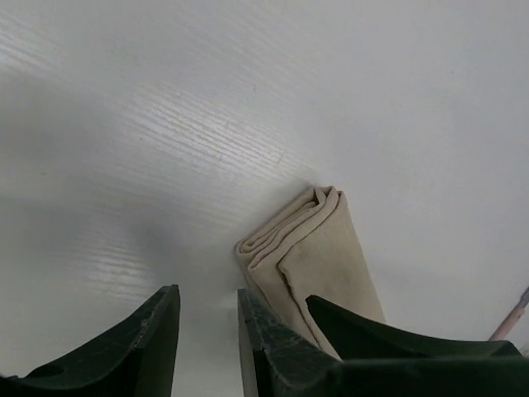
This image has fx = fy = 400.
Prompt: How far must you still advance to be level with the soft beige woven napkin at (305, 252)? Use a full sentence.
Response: The soft beige woven napkin lies ahead of the gripper tips, along the gripper axis, by 90 mm.

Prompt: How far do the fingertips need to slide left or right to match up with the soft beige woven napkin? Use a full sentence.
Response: Laterally, the soft beige woven napkin lies away from the gripper tips by 63 mm right.

